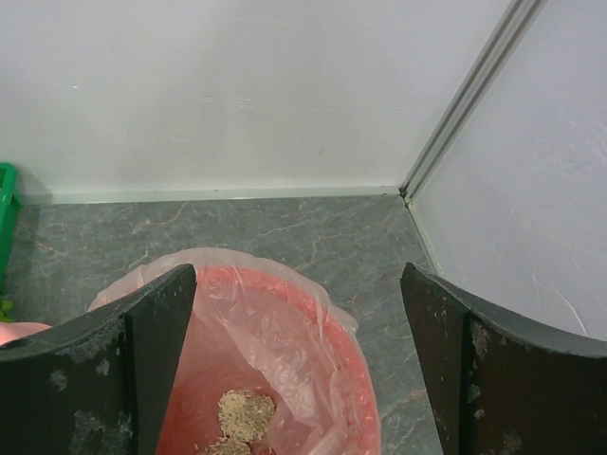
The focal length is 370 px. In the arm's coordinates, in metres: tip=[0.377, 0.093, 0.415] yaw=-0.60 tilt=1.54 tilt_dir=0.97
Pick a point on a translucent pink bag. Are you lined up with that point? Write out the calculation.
Translucent pink bag: at (268, 334)
Spot straight below the gripper: (247, 432)
Offset right in the picture ≈ 0.008 m
Offset up in the picture ≈ 0.064 m
Picture right, in the arm's axes = (cos(yaw), sin(yaw)) = (cos(-0.60), sin(-0.60)) = (0.825, -0.565)
Picture up, in the arm's axes = (-sin(yaw), cos(yaw)) = (0.565, 0.825)
Move = offset right · picture right + offset up · picture up = 0.008 · (0.825, -0.565) + 0.064 · (0.565, 0.825) = (0.043, 0.048) m
Goal = tip + move = (0.377, 0.093) + (0.043, 0.048) = (0.420, 0.141) m
Length of the move = √(0.043² + 0.048²) = 0.064 m
Lined up (within 0.02 m)? 0.064 ≥ 0.02, so no
